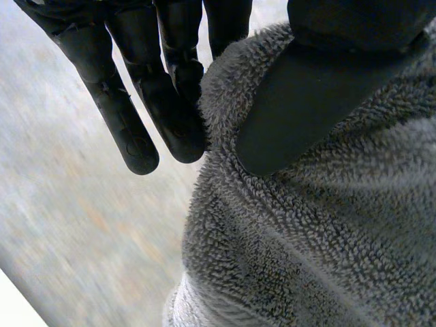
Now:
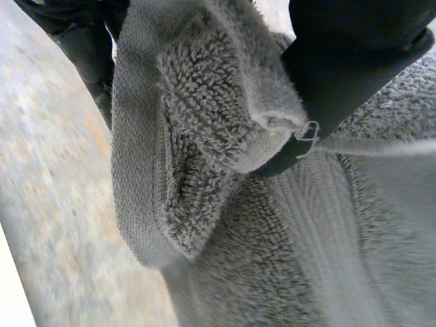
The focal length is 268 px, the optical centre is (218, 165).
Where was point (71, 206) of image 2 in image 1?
[94, 282]
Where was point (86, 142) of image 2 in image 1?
[88, 225]
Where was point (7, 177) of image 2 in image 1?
[33, 277]
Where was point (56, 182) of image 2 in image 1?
[75, 266]
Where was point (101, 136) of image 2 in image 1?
[99, 216]
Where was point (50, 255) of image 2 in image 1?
out of view
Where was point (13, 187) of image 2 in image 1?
[40, 284]
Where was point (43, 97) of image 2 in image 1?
[38, 198]
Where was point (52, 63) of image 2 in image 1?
[35, 166]
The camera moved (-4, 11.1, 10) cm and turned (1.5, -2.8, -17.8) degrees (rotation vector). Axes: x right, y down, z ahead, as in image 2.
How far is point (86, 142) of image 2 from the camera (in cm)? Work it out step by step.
Same point in image 1: (88, 225)
Lens distortion: small
Without the rotation = (88, 225) rotated by (-1.5, 2.8, 17.8) degrees = (90, 191)
Disparity in y = 191 − 142 = 49 px
Pixels from centre = 191 − 165 = 26 px
Depth = (focal length × move down − pixels from centre × move ahead) / disparity = (268 × 11.1 − 26 × 10) / 49 = (2974.8 − 260) / 49 = 2714.8 / 49 = 55.4 cm
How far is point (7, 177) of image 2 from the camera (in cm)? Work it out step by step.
Same point in image 1: (33, 277)
Lens distortion: small
Without the rotation = (33, 277) rotated by (-1.5, 2.8, 17.8) degrees = (25, 223)
Disparity in y = 223 − 177 = 46 px
Pixels from centre = 223 − 165 = 58 px
Depth = (focal length × move down − pixels from centre × move ahead) / disparity = (268 × 11.1 − 58 × 10) / 46 = (2974.8 − 580) / 46 = 2394.8 / 46 = 52.1 cm
